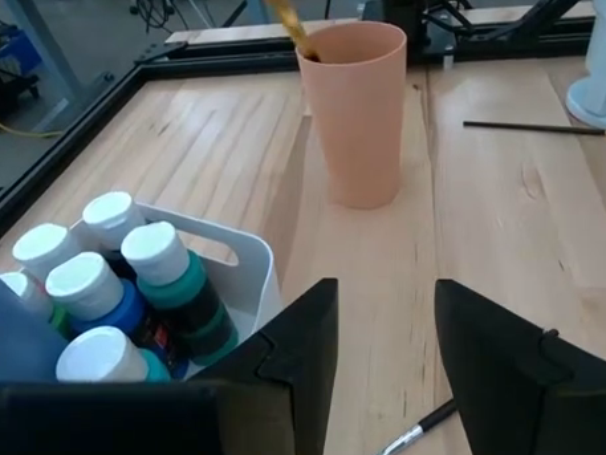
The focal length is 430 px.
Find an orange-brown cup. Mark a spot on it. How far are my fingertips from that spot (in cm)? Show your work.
Where the fingertips would meet: at (389, 301), depth ≈ 11.0 cm
Orange-brown cup: at (353, 110), depth ≈ 29.0 cm
Forward = object depth - fingertip depth = 29.0 - 11.0 = 18.0 cm
Right of the fingertips ≈ -0.8 cm
Down from the fingertips ≈ -9.7 cm
Total distance = √(forward² + right² + down²) = √(18.0² + (-0.8)² + (-9.7)²) = 20.5 cm
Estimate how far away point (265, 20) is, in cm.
221.8
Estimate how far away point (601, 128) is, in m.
0.41
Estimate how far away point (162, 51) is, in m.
0.62
